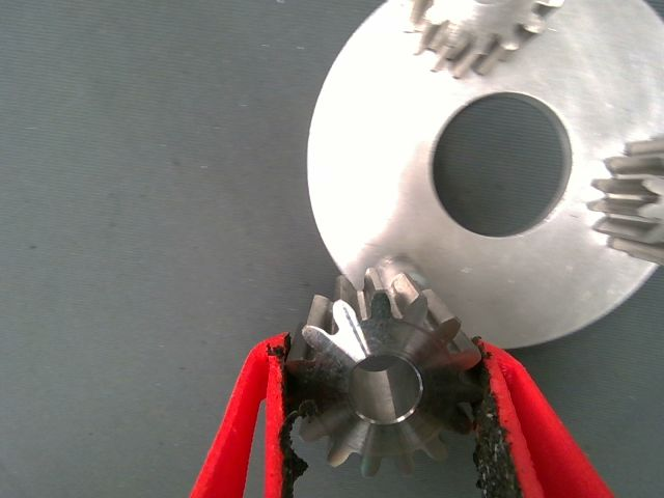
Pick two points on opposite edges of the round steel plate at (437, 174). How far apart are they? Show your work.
Physical size: about 11.1 cm
Edges: (308, 174), (607, 174)
Apparent size = 607 - 308 = 299 px
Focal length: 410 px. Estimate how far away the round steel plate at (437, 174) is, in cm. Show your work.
Distance = focal length * physical size / apparent size = 410 * 11.1 / 299 = 15.2 cm
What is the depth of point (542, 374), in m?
0.167
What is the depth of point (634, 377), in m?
0.168
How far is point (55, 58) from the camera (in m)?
0.153
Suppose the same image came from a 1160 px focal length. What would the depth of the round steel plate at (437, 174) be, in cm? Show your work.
Distance = focal length * physical size / apparent size = 1160 * 11.1 / 299 = 43.1 cm
